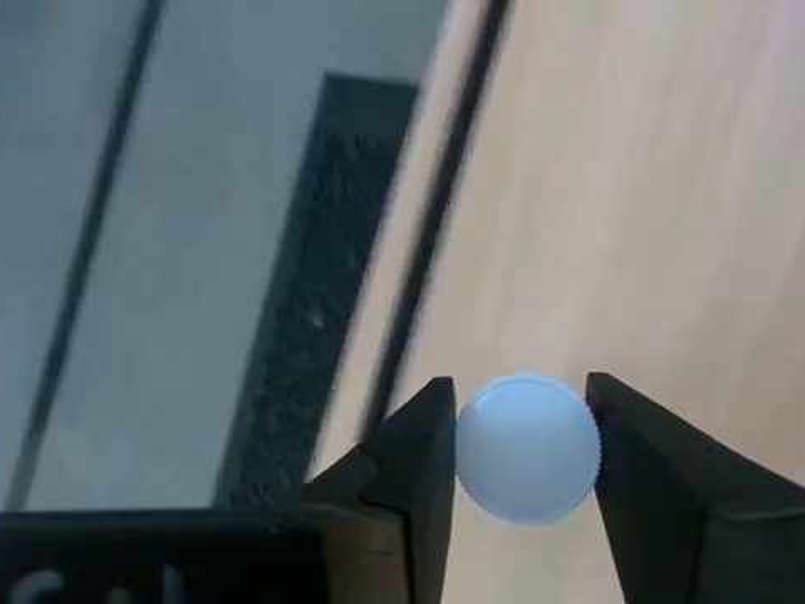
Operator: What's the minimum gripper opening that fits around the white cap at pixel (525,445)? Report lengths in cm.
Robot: 2.4 cm
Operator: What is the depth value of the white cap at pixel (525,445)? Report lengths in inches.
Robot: 3.6 in
